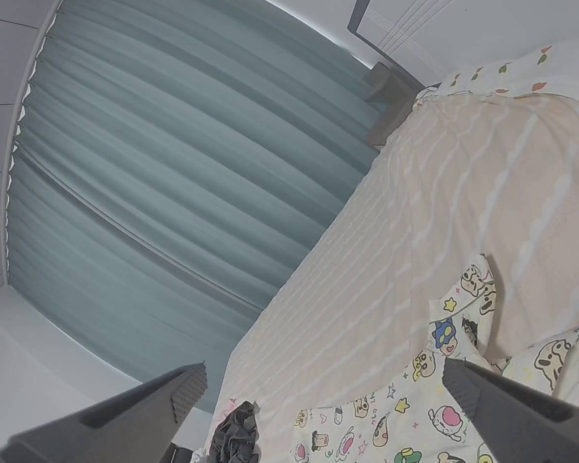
Is the point at (222, 312) more remote from the camera than the point at (267, 201)?

Yep.

Is the point at (321, 185) more remote from the camera than the point at (449, 175)?

Yep.

Is the point at (344, 195) more remote from the camera than the point at (438, 68)?

Yep.

Give the depth of the point at (492, 169) relative to the camera. Use metres.

Approx. 0.3 meters.

Give me the direct distance from the point at (438, 68) to the point at (321, 185). Use metres.

Approx. 0.9 meters.

What's the spatial distance between the point at (344, 195) and the point at (267, 201)? Use metres.

Approx. 0.5 meters.

Taking depth into account, what's the distance between the point at (449, 175) and the point at (492, 169)? Use metres.

Approx. 0.1 meters.

